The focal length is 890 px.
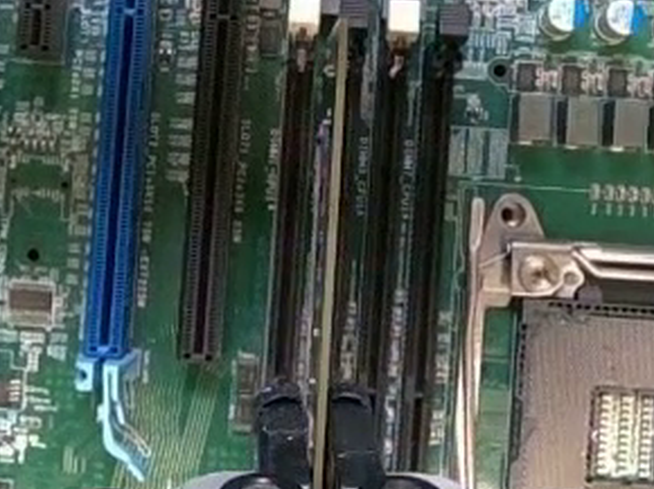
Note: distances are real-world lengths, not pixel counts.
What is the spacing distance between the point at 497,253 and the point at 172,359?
0.250 ft

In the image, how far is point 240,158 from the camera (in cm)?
19.9

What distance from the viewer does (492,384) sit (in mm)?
203

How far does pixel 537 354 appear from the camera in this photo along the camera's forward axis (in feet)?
0.667

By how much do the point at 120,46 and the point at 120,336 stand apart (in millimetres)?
63

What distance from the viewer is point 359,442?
13.9 centimetres

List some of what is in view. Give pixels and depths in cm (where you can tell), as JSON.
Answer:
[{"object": "ram", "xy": [332, 230]}, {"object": "processor socket", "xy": [637, 413], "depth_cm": 20.6}]

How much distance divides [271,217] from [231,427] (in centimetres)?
4.8

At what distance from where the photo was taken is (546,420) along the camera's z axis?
0.670 ft

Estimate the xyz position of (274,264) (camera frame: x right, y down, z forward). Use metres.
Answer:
(-0.012, 0.004, 0.199)

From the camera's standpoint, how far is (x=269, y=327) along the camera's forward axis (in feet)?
0.655

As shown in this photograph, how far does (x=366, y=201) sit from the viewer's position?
19.9 centimetres

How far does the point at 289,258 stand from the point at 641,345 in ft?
0.262

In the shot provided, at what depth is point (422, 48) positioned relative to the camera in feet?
0.647

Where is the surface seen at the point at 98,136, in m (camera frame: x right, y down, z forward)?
(-0.052, -0.025, 0.197)
